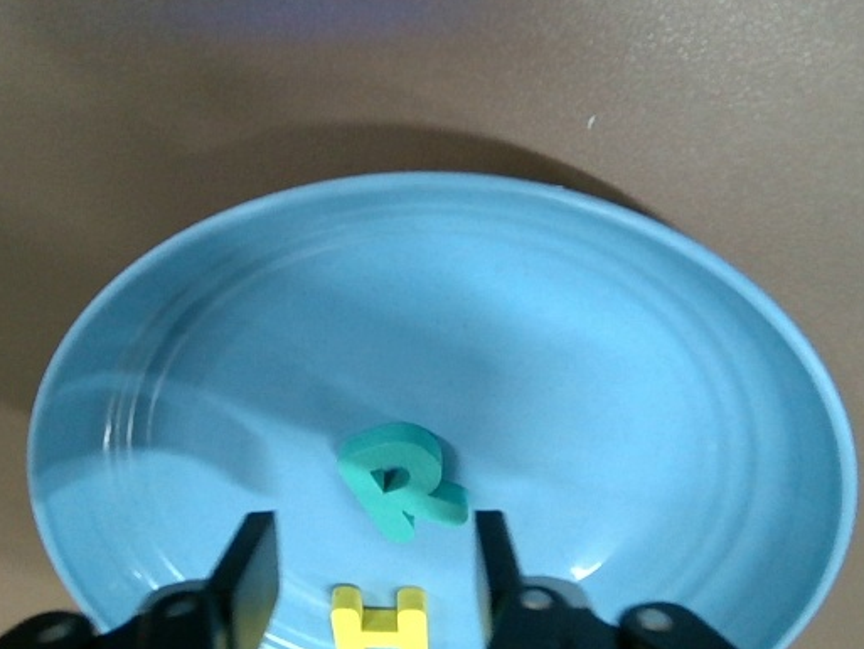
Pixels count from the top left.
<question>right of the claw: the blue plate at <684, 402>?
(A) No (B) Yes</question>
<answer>B</answer>
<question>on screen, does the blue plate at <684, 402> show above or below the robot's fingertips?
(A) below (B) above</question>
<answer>B</answer>
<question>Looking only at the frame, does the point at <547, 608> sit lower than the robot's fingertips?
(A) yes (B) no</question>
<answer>A</answer>
